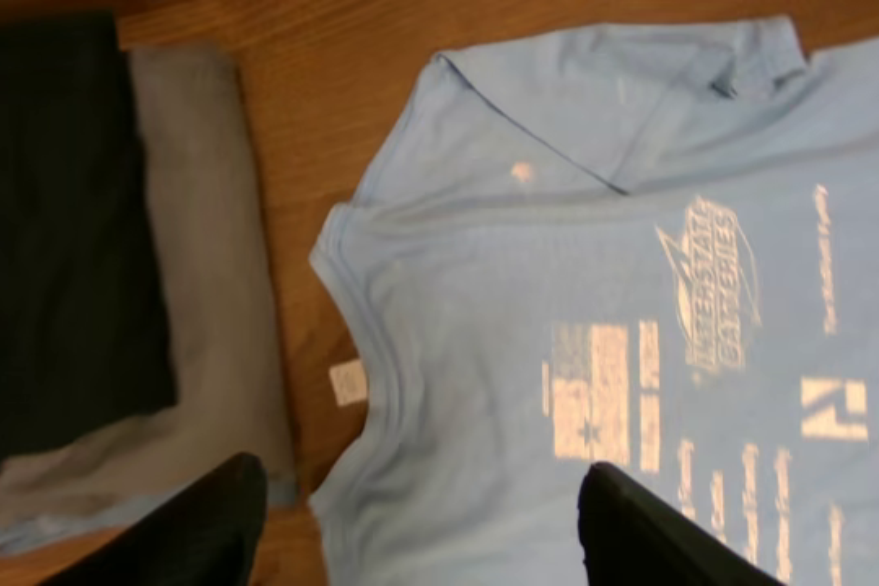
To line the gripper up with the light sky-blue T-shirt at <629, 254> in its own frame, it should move 13.7 centimeters right and 6.2 centimeters down.
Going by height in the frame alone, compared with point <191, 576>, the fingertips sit higher.
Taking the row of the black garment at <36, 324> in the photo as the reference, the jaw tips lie below it.
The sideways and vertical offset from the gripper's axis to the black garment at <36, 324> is 20.0 centimeters left and 6.0 centimeters down.
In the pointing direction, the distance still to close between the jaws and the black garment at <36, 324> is 16.3 centimeters.
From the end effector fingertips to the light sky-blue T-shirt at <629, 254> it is 30.4 centimeters.
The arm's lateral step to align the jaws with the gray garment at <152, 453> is 15.4 centimeters left.
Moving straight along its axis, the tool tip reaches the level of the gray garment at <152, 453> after 15.5 centimeters.
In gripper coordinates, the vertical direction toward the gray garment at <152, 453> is down.
